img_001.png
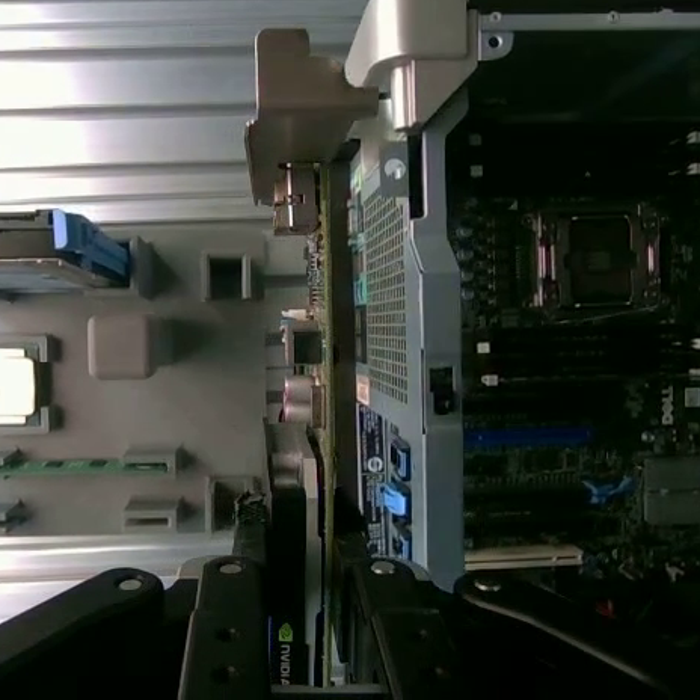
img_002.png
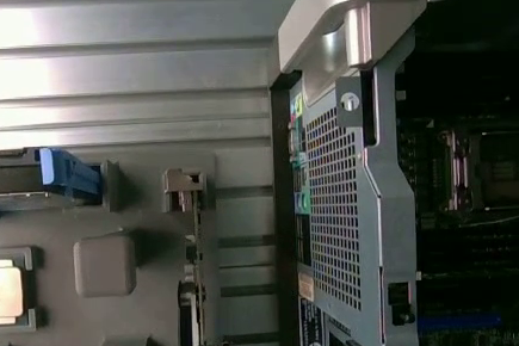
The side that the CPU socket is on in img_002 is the right.
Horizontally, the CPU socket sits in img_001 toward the right.
